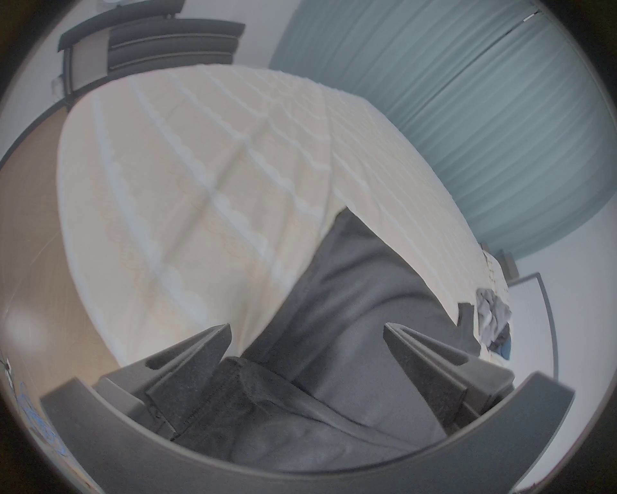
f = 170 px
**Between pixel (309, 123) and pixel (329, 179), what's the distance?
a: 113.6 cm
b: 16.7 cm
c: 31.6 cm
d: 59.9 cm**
b: 16.7 cm

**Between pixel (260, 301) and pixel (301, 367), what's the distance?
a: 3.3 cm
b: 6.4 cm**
b: 6.4 cm

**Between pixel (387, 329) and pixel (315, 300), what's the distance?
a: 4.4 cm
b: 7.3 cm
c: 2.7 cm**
b: 7.3 cm

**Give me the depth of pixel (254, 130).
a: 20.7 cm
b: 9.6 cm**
a: 20.7 cm

